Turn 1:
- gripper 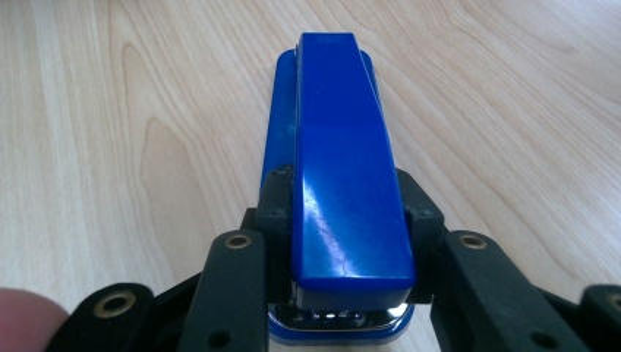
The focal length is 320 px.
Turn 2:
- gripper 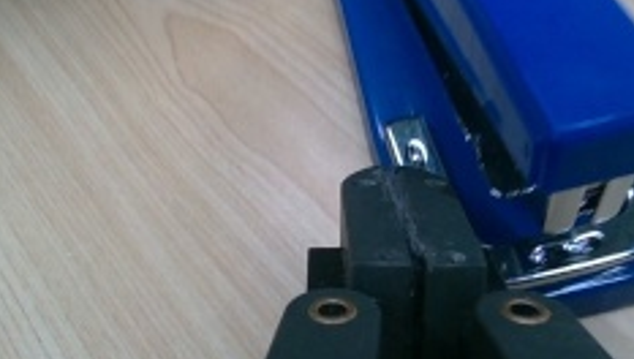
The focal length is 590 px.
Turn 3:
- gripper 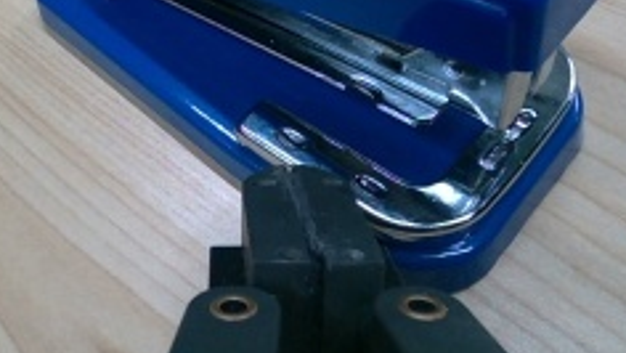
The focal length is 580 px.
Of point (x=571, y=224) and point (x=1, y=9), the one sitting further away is point (x=1, y=9).
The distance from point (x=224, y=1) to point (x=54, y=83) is 0.052 metres.
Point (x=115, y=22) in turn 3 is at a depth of 0.137 metres.
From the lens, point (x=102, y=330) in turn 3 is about 0.108 metres away.
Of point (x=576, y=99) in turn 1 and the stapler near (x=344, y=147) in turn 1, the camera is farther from point (x=576, y=99) in turn 1.
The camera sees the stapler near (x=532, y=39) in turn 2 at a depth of 0.096 metres.
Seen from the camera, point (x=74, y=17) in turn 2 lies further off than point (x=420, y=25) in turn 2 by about 0.051 metres.
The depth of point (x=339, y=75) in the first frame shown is 0.114 metres.
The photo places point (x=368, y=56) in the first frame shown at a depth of 0.169 metres.
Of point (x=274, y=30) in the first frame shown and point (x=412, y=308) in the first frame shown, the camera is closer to point (x=412, y=308) in the first frame shown.
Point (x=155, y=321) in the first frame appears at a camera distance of 0.059 metres.
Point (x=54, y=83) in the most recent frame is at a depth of 0.143 metres.
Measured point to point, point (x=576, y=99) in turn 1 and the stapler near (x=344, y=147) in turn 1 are 0.151 metres apart.
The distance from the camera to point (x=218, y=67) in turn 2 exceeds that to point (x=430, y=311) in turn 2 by 0.104 metres.
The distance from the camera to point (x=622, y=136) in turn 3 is 0.123 metres.
